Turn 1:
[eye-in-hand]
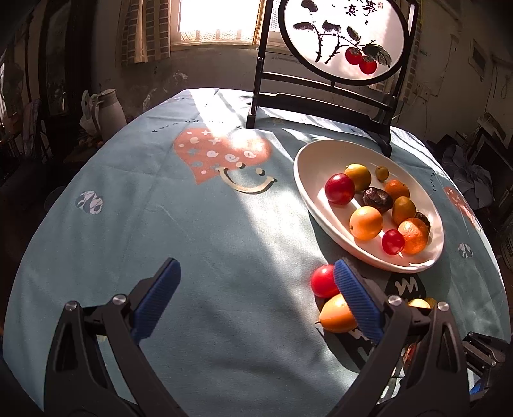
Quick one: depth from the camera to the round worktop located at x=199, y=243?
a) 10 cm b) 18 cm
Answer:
b
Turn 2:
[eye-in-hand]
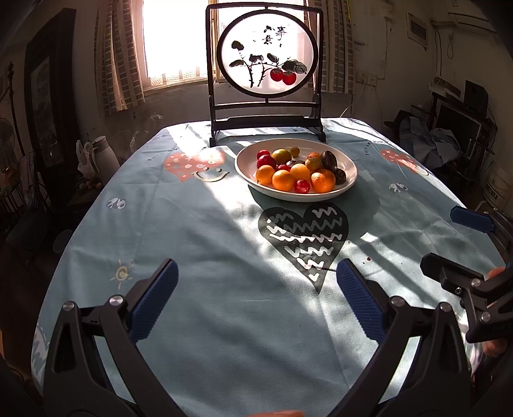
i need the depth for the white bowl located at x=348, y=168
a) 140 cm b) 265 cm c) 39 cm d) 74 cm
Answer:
c
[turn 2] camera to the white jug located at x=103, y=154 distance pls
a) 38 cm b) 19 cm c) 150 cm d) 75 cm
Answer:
d
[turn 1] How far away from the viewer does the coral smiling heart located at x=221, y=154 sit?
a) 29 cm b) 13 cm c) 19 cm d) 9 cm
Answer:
a
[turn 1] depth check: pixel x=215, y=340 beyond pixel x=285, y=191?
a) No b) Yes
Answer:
a
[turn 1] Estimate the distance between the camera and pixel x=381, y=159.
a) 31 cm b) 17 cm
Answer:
a
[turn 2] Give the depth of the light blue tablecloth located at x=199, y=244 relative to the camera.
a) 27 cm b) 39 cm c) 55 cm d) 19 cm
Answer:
a
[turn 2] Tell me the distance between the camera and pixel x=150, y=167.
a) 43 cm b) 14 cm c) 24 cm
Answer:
a
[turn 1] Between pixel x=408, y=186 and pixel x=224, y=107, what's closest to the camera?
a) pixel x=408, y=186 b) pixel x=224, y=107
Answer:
a
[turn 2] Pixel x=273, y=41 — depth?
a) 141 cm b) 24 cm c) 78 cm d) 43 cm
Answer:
d
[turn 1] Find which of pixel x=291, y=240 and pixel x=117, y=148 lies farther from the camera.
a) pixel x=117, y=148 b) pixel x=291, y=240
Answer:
a
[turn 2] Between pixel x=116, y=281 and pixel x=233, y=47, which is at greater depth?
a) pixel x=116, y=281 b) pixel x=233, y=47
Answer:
b
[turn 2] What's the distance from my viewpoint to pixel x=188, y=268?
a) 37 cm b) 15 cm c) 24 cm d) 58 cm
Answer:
c
